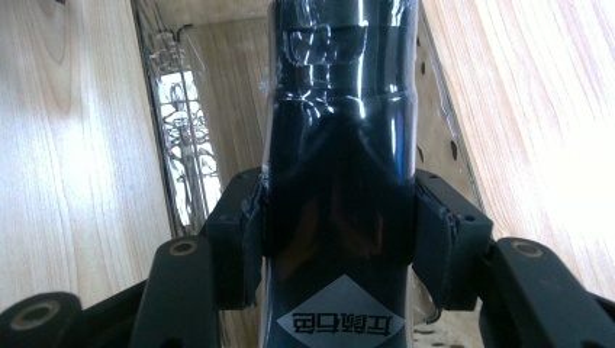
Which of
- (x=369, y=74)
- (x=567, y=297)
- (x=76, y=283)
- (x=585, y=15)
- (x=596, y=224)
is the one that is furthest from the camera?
(x=585, y=15)

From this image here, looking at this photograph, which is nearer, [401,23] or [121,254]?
[401,23]

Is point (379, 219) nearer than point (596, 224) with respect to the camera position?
Yes

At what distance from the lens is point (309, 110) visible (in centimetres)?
8.1

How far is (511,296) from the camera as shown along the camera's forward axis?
5.9 cm

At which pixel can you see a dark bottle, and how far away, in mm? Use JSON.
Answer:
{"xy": [341, 145], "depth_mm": 80}

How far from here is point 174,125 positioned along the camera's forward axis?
0.760ft

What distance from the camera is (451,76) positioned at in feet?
0.83

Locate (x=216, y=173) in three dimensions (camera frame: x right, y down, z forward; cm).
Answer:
(-6.5, -0.1, 22.9)

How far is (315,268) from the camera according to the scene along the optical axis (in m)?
0.09

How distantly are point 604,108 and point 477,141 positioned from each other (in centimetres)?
11.5

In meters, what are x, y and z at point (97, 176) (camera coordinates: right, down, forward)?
(-0.149, 0.001, 0.223)

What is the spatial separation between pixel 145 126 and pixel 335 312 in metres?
0.20

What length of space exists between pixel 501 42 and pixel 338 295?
10.76 inches

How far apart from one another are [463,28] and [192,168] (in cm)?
24.5

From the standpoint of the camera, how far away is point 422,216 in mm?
85

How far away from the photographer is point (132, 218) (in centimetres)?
22.1

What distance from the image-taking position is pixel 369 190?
8.1 centimetres
